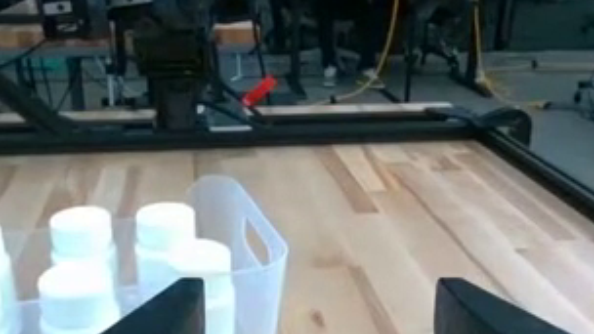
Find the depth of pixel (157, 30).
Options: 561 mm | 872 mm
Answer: 561 mm
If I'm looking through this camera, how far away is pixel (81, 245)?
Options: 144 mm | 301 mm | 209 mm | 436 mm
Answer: 301 mm
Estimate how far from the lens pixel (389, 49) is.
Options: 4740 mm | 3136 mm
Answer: 4740 mm
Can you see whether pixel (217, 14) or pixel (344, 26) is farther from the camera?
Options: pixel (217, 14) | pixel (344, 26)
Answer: pixel (344, 26)
